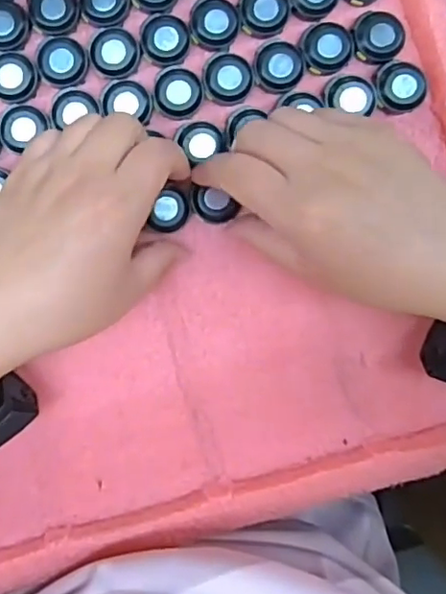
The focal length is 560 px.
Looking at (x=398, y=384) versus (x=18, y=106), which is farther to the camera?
(x=398, y=384)

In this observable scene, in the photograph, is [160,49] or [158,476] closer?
[160,49]

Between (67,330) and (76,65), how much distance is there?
15.2 cm

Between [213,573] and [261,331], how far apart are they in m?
0.121

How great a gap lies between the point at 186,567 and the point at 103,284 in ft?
0.502

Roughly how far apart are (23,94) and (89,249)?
122mm

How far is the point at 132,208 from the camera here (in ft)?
0.803

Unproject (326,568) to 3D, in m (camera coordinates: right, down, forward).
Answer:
(0.055, 0.147, 0.365)

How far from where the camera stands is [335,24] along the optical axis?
0.314m

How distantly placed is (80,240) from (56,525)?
0.629 feet

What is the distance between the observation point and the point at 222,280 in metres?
0.336

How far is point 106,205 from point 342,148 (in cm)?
11.1

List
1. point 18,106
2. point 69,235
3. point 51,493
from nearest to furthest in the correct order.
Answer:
point 69,235 < point 18,106 < point 51,493

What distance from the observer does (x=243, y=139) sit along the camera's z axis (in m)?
0.271

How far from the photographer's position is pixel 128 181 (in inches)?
9.62

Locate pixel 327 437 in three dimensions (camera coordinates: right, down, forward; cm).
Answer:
(5.8, 7.7, 36.2)

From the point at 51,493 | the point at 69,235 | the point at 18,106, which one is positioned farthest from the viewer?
the point at 51,493

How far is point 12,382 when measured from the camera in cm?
29.6

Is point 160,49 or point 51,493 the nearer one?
point 160,49

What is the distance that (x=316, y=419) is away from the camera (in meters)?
0.359

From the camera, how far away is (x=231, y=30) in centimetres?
30.4

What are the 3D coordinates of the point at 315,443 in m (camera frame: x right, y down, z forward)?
(0.051, 0.081, 0.361)

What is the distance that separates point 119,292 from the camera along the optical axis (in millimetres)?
262
